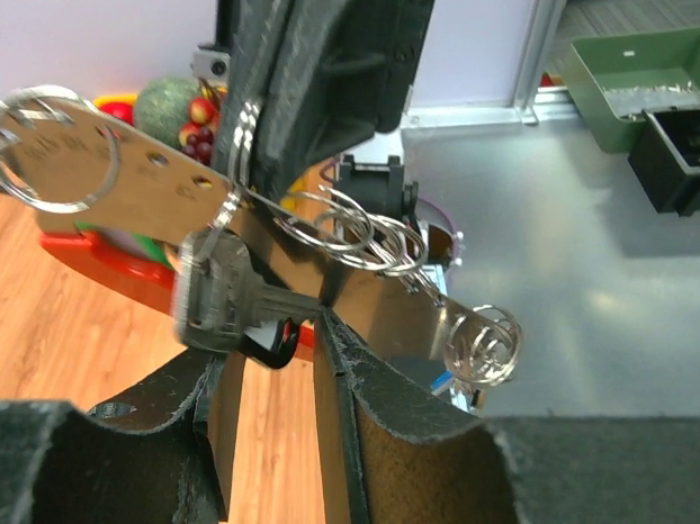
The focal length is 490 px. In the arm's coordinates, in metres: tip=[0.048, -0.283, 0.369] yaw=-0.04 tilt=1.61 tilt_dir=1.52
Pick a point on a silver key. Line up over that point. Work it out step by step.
Silver key: pixel (225, 299)
Spot straight below the gripper: (277, 315)
Error right in the image: about -0.005 m
Error up in the image: about -0.022 m, ignoring height (the point only appears above the landing spot because of the viewpoint)
Image right, in the arm's axes = (cos(yaw), sin(yaw)) = (cos(-0.04), sin(-0.04)) = (0.999, -0.040)
Image up, in the arm's axes = (-sin(yaw), cos(yaw)) = (0.040, 0.999)
Move = error right * image right + error up * image up = -0.005 * (0.999, -0.040) + (-0.022) * (0.040, 0.999) = (-0.006, -0.022) m
Target = tip + move = (0.048, -0.283) + (-0.006, -0.022) = (0.042, -0.305) m
Distance to move = sqrt((-0.006)^2 + (-0.022)^2) = 0.023 m
Lined up before moving (within 0.02 m)? 0.023 >= 0.02, so no
